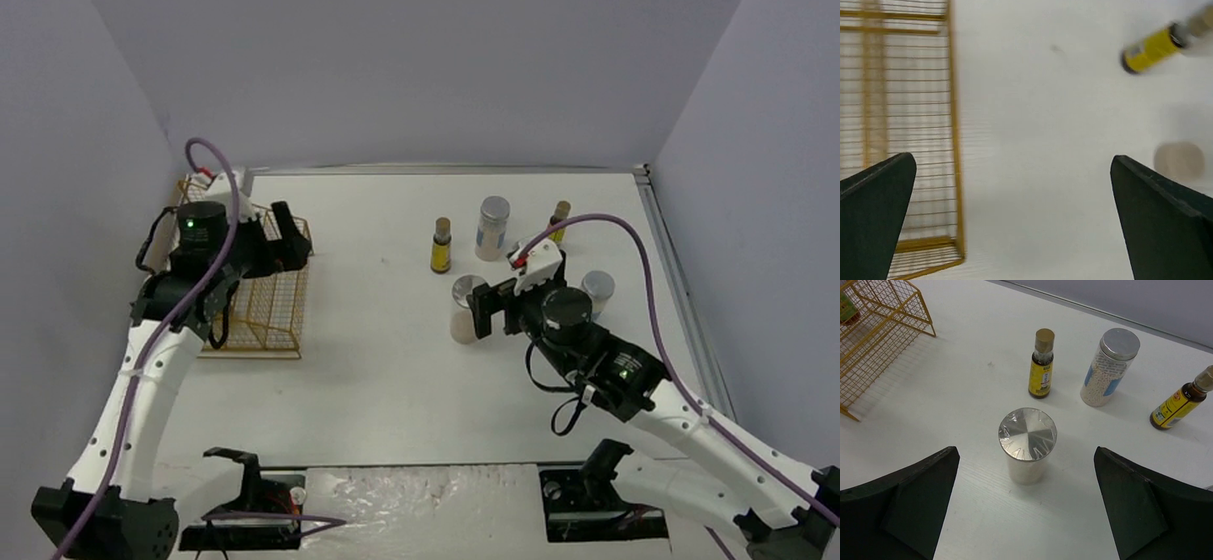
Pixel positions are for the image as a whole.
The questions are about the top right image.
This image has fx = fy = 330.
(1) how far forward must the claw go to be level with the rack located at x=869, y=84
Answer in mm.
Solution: 197 mm
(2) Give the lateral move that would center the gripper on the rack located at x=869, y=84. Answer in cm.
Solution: left 17.8 cm
